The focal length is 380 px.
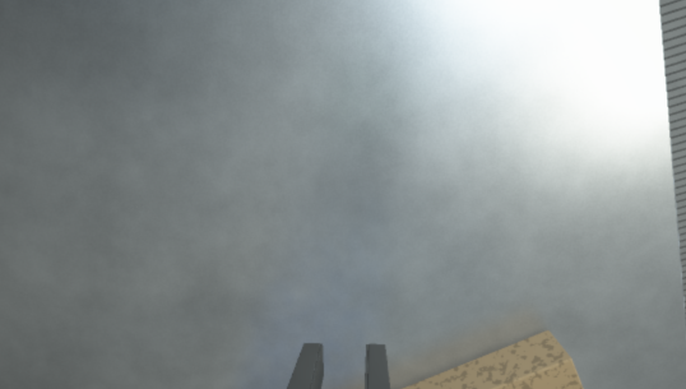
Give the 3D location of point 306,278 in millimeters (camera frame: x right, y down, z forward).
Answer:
(-20, 47, 209)

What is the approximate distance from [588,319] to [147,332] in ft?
0.843

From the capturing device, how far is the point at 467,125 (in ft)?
0.609

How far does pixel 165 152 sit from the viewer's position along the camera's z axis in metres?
0.200

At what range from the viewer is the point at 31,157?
8.10 inches

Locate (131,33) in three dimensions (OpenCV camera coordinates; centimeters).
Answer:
(-9.7, -7.4, 18.9)

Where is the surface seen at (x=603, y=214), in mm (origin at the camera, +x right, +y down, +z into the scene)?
(138, 11, 189)

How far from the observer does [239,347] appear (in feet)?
0.727

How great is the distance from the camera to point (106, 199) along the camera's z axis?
20.8 centimetres

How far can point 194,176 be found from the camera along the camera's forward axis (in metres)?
0.202

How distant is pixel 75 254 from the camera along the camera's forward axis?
0.216m

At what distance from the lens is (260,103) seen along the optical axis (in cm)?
19.1

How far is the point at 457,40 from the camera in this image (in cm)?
17.8
